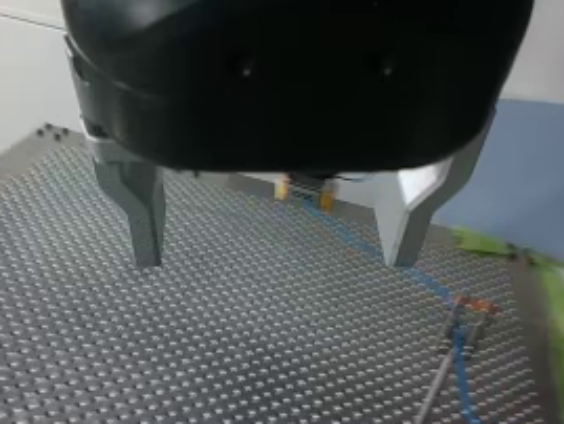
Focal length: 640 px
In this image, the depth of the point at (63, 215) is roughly 829 mm.
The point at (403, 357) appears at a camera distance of 731 mm.
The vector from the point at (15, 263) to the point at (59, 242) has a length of 67 mm.
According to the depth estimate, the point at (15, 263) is 720 mm from the camera.
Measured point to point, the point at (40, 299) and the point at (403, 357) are 409 mm apart.
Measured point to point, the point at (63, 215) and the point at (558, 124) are 987 mm apart.
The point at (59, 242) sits 774 mm from the camera.
